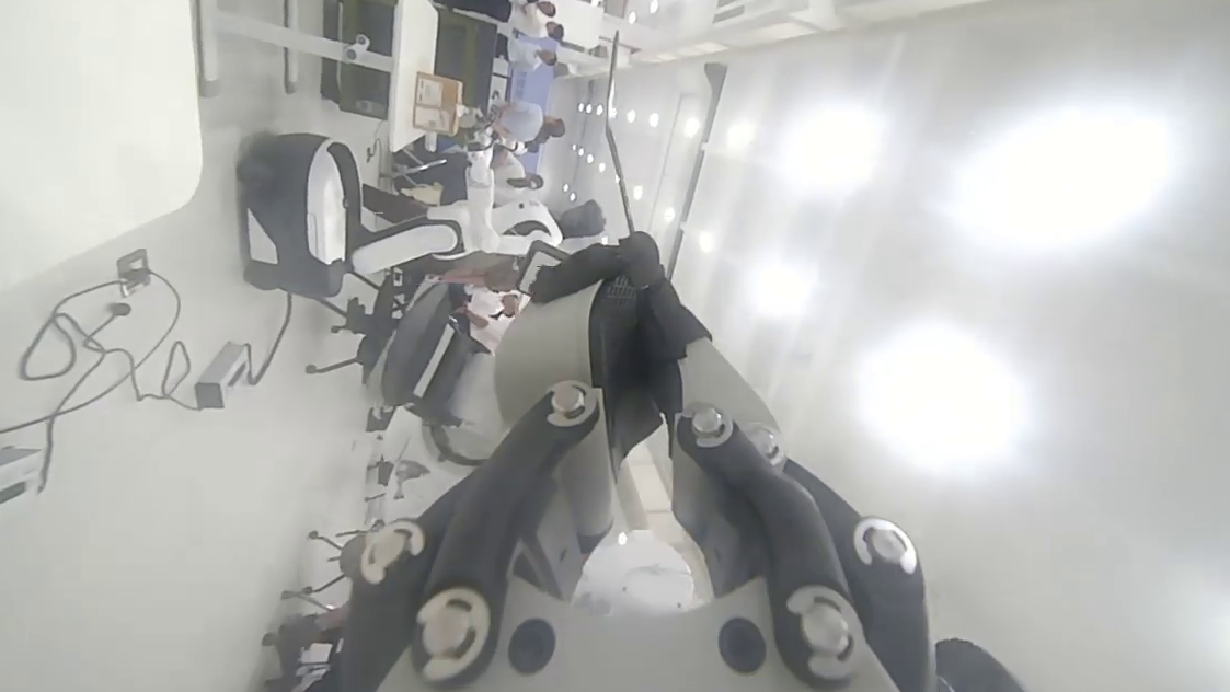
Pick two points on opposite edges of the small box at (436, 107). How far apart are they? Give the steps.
Actual size ≈ 23.7 cm
Edge pixels: (433, 132), (440, 76)
Apparent size = √((440 - 433)² + (132 - 76)²) = 56 px
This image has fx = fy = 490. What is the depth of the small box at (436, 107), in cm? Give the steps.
Depth = focal length × actual size / apparent size = 490 × 23.7 / 56 = 207.4 cm
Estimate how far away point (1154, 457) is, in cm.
324.7
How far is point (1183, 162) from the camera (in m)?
3.27
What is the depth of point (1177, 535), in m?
3.14
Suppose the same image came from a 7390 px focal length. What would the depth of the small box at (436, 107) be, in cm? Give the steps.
Depth = focal length × actual size / apparent size = 7390 × 23.7 / 56 = 3127.6 cm
